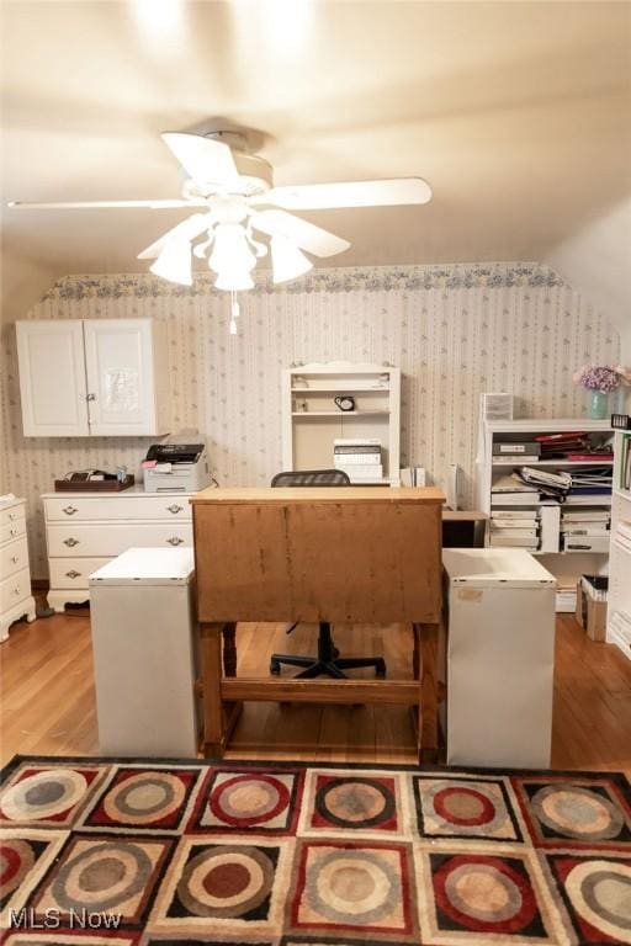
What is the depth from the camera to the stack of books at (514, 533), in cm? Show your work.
Edges: (489, 530), (539, 530)
Real size across the view ≈ 32.3 cm
Size in pixels = 539 − 489 = 50 px
Focal length ≈ 620 px
Distance from the camera = focal length × real size ÷ size in pixels = 620 × 32.3 ÷ 50 = 400.5 cm
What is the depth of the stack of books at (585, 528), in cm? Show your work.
Edges: (560, 530), (609, 530)
Real size across the view ≈ 31.4 cm
Size in pixels = 609 − 560 = 49 px
Distance from the camera = focal length × real size ÷ size in pixels = 620 × 31.4 ÷ 49 = 397.3 cm
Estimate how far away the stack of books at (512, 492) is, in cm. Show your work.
Edges: (490, 493), (540, 493)
Real size across the view ≈ 31.6 cm
Size in pixels = 540 − 490 = 50 px
Distance from the camera = focal length × real size ÷ size in pixels = 620 × 31.6 ÷ 50 = 391.8 cm
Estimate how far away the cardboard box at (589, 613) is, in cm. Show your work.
Edges: (594, 576), (592, 641)
Real size across the view ≈ 37.4 cm
Size in pixels = √((594 − 592)² + (641 − 576)²) = 65 px
Distance from the camera = focal length × real size ÷ size in pixels = 620 × 37.4 ÷ 65 = 356.7 cm
